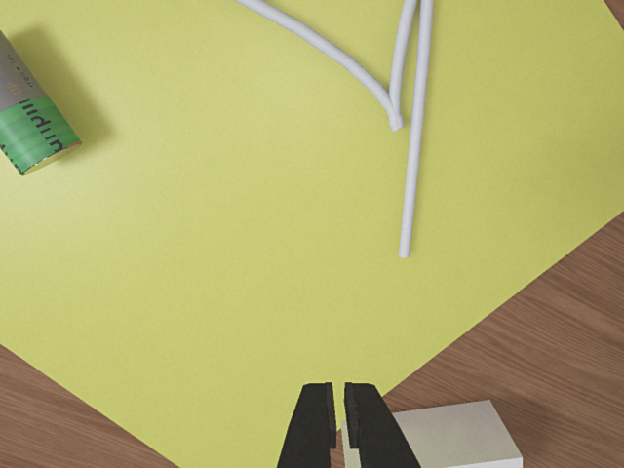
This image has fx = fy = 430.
Query: How far away does the battery @ (29, 117) sit from the point where this was shot?
[A] 20.4cm
[B] 34.0cm
Result: [A]
Query: Roughly how far is the point at (76, 265) from the block @ (451, 438) in the actual scene?
[A] 25.5cm
[B] 54.0cm
[C] 12.1cm
[D] 5.7cm
Result: [A]
Query: depth of the point at (209, 281)
[A] 17.4cm
[B] 40.6cm
[C] 11.4cm
[D] 26.6cm
Result: [D]
Query: Along the viewing direction, how far away is the block @ (451, 438)?
[A] 82.7cm
[B] 47.6cm
[C] 27.4cm
Result: [C]
Query: I'd like to know which is nearer the camera: the point at (76, 265) or the point at (410, 400).
[A] the point at (410, 400)
[B] the point at (76, 265)
Result: [B]
Query: Where along the depth axis is the point at (435, 385), counting from the camera?
[A] 29.8cm
[B] 58.3cm
Result: [A]
Query: Please report the distance between the lens and the point at (164, 299).
[A] 47.3cm
[B] 145.7cm
[C] 27.0cm
[D] 83.0cm
Result: [C]
